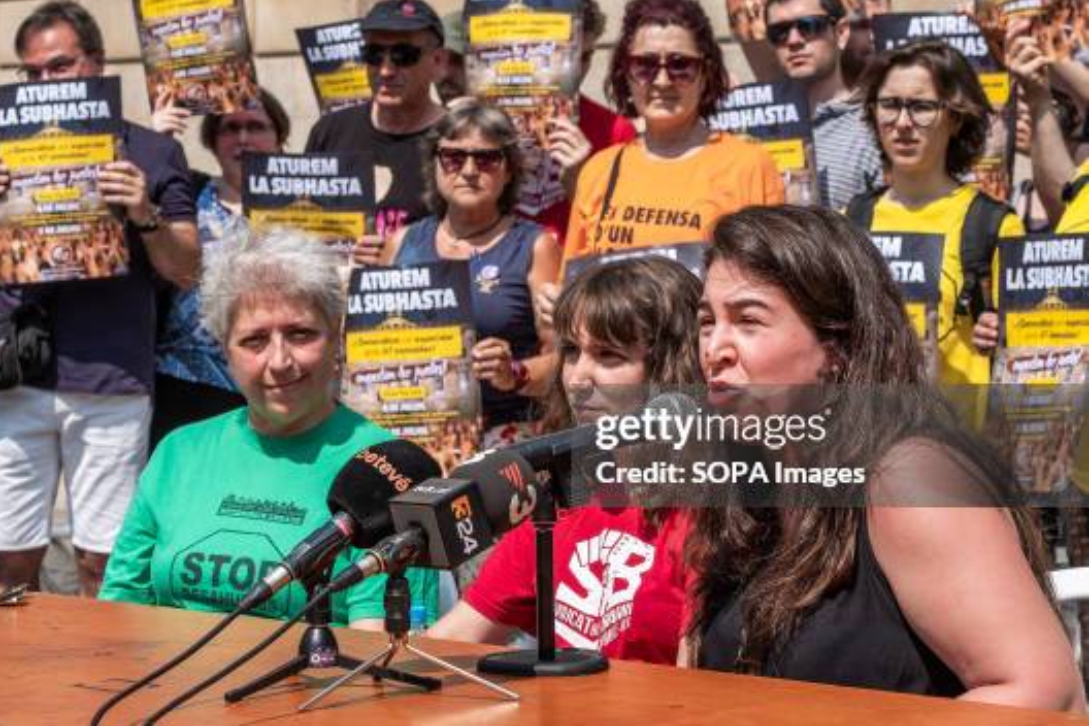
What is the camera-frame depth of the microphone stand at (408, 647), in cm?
307.8
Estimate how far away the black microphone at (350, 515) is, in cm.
302.7
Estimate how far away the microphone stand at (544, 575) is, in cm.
322.7
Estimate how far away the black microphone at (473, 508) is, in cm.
286.5
